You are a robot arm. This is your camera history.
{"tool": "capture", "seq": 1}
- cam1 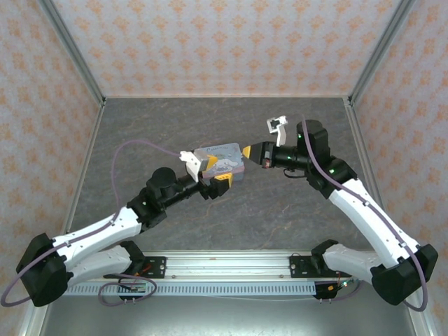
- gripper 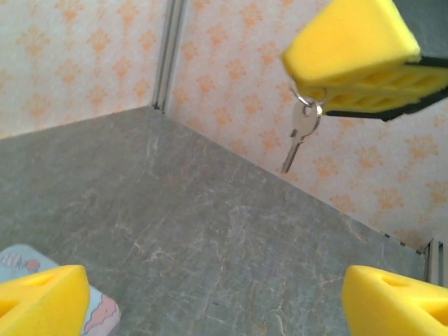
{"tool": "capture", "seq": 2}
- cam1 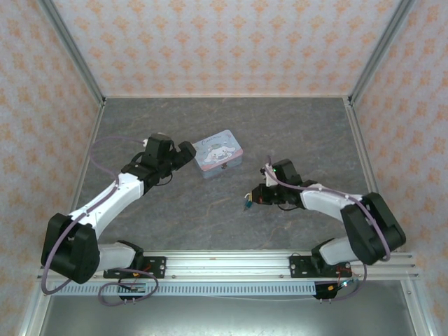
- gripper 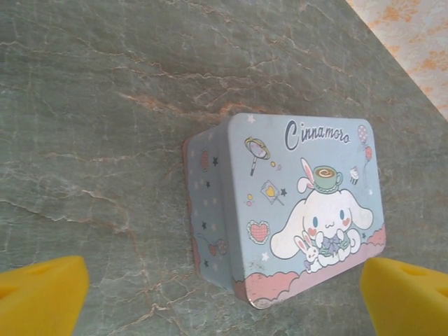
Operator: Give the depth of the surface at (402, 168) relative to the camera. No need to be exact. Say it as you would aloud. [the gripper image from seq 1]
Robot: sixty-four centimetres
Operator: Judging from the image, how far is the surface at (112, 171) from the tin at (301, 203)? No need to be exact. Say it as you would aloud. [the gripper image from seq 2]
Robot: fourteen centimetres
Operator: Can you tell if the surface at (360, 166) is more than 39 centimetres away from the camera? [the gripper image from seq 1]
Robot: yes
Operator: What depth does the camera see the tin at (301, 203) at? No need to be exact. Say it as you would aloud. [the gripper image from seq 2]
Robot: twenty centimetres
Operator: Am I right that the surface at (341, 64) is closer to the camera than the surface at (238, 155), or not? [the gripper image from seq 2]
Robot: no
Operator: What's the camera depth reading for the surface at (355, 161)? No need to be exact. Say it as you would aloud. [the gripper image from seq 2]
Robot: twenty-five centimetres
